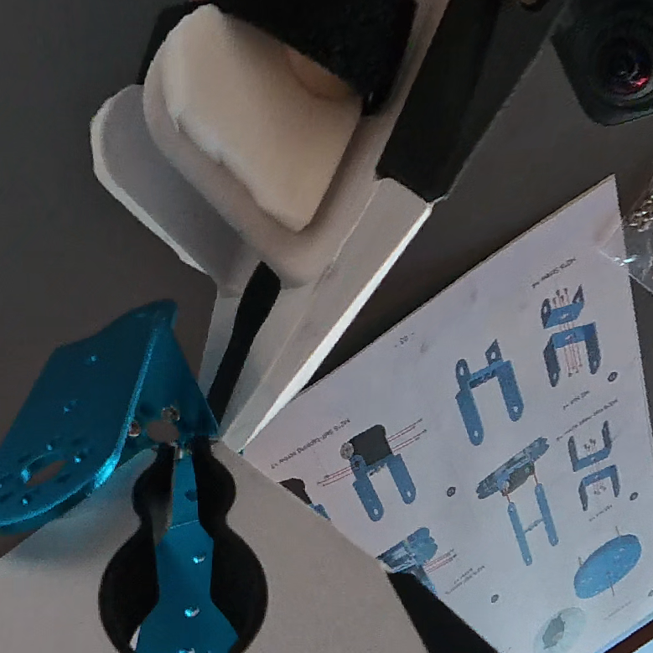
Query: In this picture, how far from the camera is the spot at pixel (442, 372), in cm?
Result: It's about 31.8 centimeters away.
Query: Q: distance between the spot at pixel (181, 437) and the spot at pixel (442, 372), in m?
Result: That's roughly 0.190 meters.
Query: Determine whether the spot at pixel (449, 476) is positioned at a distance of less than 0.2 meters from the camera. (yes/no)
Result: No
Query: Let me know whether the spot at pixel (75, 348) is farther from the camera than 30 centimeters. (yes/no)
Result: No
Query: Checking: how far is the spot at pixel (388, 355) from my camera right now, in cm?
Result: Around 30.1 centimeters.
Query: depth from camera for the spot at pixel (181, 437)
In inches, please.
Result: Around 5.7 inches.
